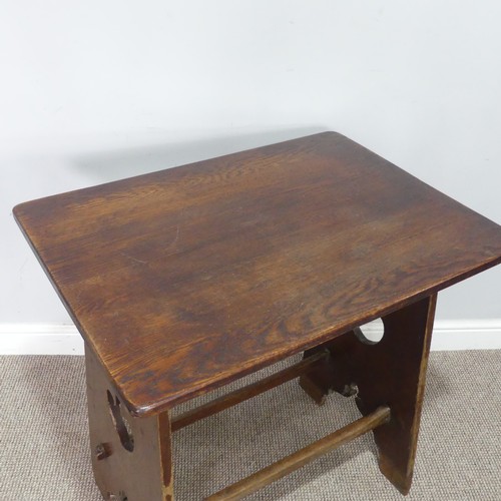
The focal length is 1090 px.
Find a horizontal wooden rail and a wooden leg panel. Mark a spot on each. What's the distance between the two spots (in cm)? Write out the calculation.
Horizontal wooden rail: pixel (247, 391), depth: about 239.1 cm
Wooden leg panel: pixel (387, 381), depth: about 234.6 cm
Gap across the image: about 30.2 cm
Depth gap = 239.1 - 234.6 = 4.5 cm
Distance = sqrt(gap across the image^2 + depth gap^2) = sqrt(30.2^2 + 4.5^2) = 30.5 cm
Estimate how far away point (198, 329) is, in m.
1.813
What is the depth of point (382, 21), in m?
2.294
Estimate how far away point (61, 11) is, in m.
2.225
